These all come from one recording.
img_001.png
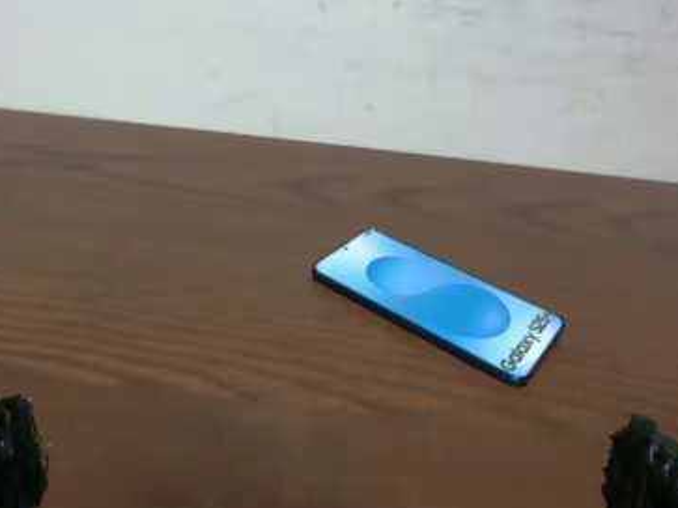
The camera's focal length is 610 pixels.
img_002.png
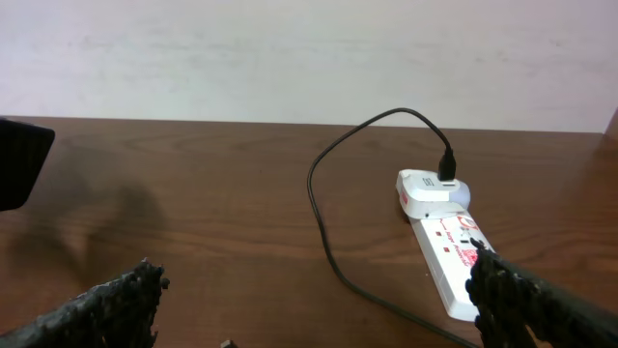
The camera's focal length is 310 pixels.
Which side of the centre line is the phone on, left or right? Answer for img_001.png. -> Right.
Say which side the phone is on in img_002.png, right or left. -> Left.
